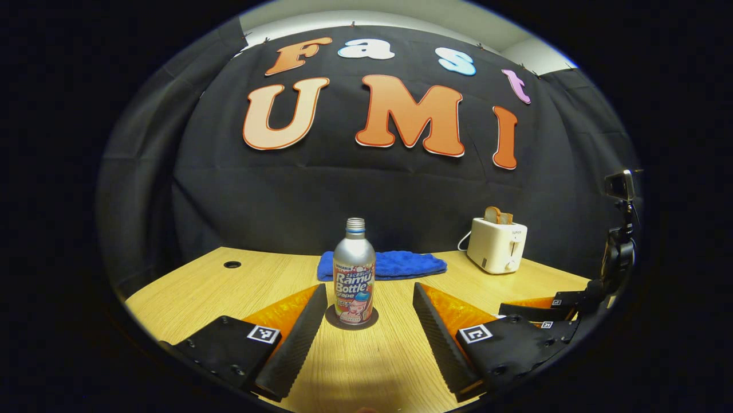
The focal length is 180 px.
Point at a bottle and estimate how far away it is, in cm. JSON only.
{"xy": [355, 257], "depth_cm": 22.4}
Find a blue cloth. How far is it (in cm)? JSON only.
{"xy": [401, 264], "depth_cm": 45.4}
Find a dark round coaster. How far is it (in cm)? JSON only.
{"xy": [337, 323], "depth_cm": 23.7}
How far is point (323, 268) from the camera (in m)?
0.419
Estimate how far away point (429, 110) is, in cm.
49.6
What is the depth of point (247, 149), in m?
0.459
